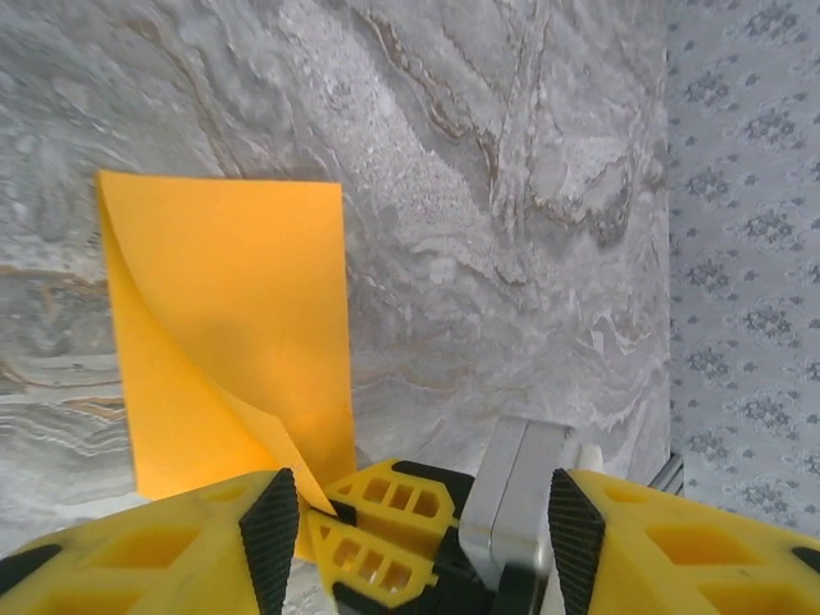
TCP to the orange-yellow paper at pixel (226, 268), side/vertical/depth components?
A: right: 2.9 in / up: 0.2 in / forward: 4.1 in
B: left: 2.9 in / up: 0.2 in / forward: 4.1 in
B

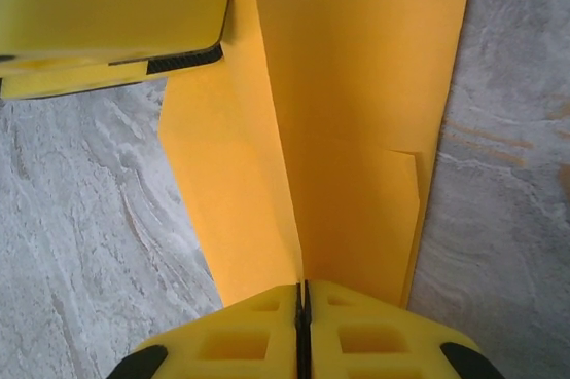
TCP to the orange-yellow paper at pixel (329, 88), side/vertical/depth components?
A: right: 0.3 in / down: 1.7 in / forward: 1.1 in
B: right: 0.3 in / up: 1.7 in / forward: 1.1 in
B

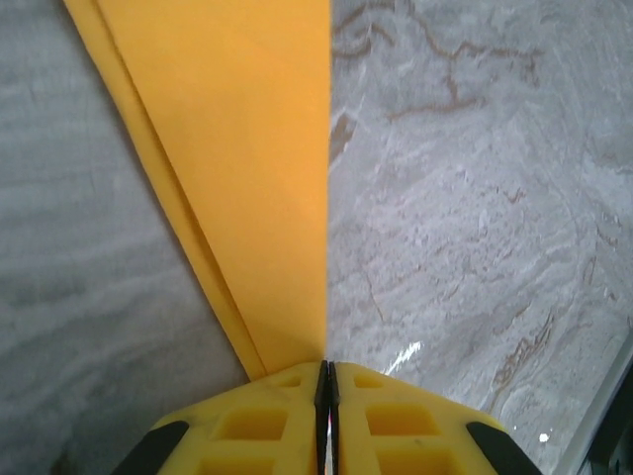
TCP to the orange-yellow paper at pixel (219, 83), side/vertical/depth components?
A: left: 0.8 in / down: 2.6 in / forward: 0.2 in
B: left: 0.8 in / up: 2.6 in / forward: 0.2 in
B

